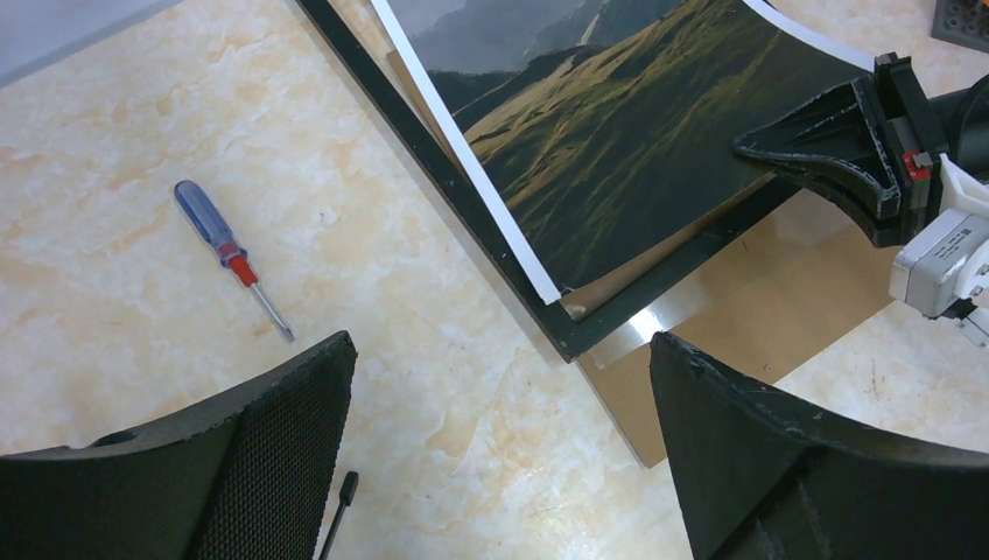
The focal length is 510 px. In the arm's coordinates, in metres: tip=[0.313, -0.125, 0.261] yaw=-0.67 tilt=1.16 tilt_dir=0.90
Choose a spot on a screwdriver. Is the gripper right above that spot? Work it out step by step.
Screwdriver: at (194, 201)
Where the gripper would land: (502, 397)
Gap right in the image ≈ -0.244 m
Gap up in the image ≈ 0.149 m
Image right, in the arm's axes = (cos(yaw), sin(yaw)) = (cos(-0.67), sin(-0.67)) = (0.784, -0.621)
Image up, in the arm's axes = (-sin(yaw), cos(yaw)) = (0.621, 0.784)
Move = gap right × image right + gap up × image up = -0.244 × (0.784, -0.621) + 0.149 × (0.621, 0.784) = (-0.099, 0.268) m
New position = tip + move = (0.313, -0.125) + (-0.099, 0.268) = (0.214, 0.143) m
Distance to move = √((-0.099)² + 0.268²) = 0.286 m
Lined up (within 0.02 m)? 0.286 ≥ 0.02, so no
